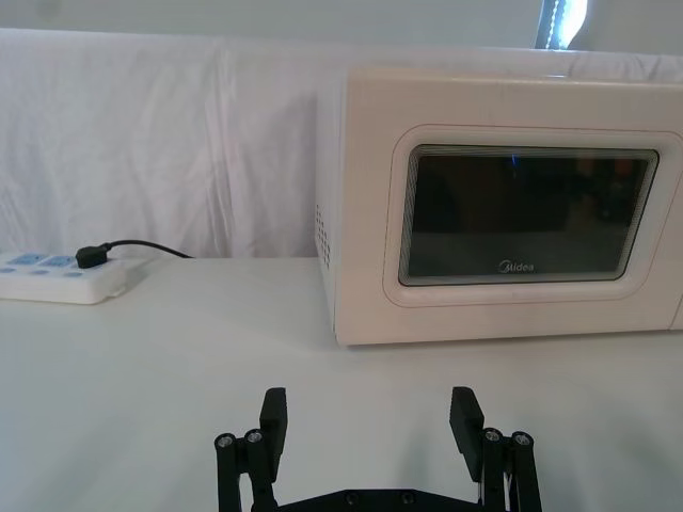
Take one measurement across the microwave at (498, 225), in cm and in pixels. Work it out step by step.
Physical size ≈ 23.5 cm
Edge pixels: (498, 77), (498, 337)
Size in pixels = 337 - 77 = 260 px
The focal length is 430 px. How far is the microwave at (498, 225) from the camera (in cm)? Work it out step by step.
Distance from the camera = focal length × physical size / size in pixels = 430 × 23.5 / 260 = 38.9 cm
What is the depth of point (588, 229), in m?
0.39
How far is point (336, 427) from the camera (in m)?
0.31
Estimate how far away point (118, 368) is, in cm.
37.1
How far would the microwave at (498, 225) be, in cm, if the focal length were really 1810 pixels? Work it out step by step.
Distance from the camera = focal length × physical size / size in pixels = 1810 × 23.5 / 260 = 163.6 cm
